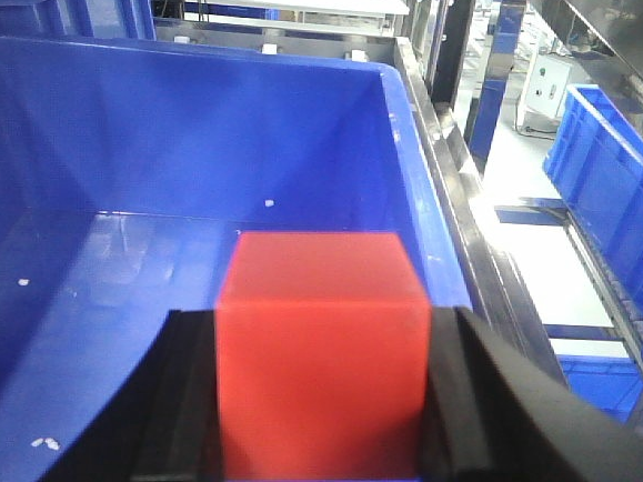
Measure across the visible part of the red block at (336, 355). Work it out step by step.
Real size ≈ 3.3 cm
Edge pixels: (217, 355), (428, 355)
Apparent size = 428 - 217 = 211 px
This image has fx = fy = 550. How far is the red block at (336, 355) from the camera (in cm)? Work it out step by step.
Depth = focal length × real size / apparent size = 550 × 3.3 / 211 = 8.6 cm
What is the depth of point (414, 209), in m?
0.30
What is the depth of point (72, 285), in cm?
45.6
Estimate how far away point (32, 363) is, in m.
0.40
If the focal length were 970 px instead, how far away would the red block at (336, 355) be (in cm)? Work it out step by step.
Depth = focal length × real size / apparent size = 970 × 3.3 / 211 = 15.2 cm
